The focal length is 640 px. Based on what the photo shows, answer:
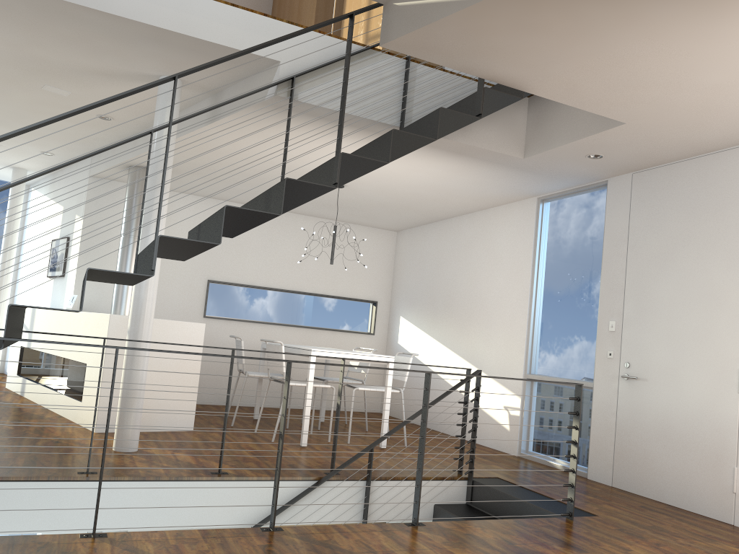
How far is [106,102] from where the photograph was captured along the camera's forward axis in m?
2.51

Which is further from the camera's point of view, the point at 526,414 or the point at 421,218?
the point at 421,218

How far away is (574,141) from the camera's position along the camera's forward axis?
13.2 ft

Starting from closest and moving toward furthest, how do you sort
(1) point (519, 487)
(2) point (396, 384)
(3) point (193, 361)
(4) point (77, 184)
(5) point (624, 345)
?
(1) point (519, 487), (5) point (624, 345), (3) point (193, 361), (4) point (77, 184), (2) point (396, 384)

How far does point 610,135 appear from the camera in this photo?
12.7 feet

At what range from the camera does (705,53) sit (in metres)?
2.77

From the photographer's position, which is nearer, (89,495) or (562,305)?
(89,495)

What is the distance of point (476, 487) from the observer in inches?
162

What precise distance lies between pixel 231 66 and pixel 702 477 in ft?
12.2

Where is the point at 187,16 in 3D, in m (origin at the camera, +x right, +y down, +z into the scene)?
(-1.00, -1.53, 3.53)

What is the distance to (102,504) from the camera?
3.28 meters

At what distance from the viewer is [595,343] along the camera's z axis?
476 cm

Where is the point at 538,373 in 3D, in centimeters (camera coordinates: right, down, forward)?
(139, 66, 530)

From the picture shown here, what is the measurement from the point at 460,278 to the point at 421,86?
262 centimetres

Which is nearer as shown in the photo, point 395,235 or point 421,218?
point 421,218

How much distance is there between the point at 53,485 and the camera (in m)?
3.19

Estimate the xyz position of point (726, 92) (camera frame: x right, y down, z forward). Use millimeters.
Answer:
(1746, -984, 3130)

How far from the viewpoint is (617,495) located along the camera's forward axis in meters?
4.07

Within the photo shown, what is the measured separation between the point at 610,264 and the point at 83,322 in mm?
4020

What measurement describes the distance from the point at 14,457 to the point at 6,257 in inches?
173

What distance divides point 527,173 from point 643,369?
1646 millimetres

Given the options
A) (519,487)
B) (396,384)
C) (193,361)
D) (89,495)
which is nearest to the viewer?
(89,495)

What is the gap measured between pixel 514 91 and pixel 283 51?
136 cm
